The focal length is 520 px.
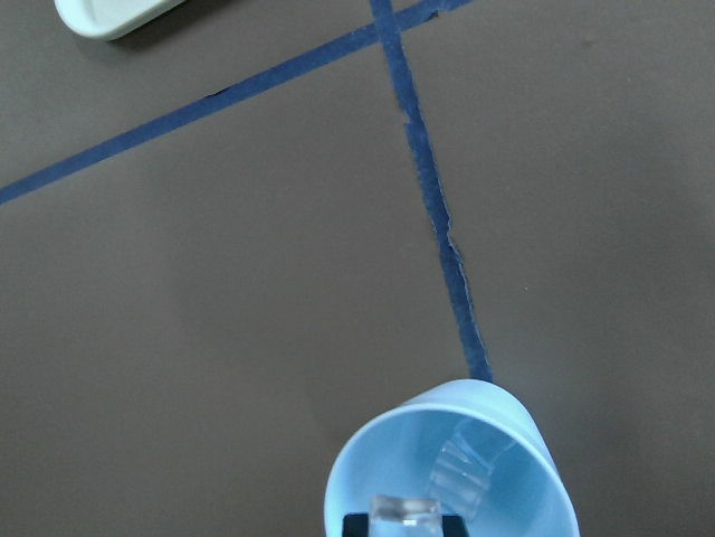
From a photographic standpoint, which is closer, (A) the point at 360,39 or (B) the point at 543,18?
(B) the point at 543,18

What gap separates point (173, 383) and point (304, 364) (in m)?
0.081

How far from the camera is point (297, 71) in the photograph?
0.260 metres

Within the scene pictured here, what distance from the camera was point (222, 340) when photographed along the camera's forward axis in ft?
0.908

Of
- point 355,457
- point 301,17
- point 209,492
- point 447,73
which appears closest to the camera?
point 355,457

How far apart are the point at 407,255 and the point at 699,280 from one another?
0.120m

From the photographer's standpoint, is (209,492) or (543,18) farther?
(209,492)

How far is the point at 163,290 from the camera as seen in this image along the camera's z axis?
0.947 ft

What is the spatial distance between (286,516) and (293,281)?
121 millimetres

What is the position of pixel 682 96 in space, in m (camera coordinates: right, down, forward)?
(0.130, -0.069, 0.208)

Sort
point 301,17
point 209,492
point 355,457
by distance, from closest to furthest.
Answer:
point 355,457 → point 301,17 → point 209,492

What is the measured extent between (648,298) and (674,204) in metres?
0.039

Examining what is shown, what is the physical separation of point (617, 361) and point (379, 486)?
0.111m

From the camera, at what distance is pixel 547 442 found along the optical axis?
0.739ft

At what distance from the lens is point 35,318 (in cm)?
31.9

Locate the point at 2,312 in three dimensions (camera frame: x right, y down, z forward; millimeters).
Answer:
(-227, 29, 328)

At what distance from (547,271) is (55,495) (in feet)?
1.035

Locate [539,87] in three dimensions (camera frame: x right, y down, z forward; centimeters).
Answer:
(7.8, -7.8, 22.5)

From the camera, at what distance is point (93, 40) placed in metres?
0.302

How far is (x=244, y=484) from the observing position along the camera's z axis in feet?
0.898

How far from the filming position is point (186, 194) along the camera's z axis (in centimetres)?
28.3

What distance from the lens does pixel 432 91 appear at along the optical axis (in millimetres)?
239
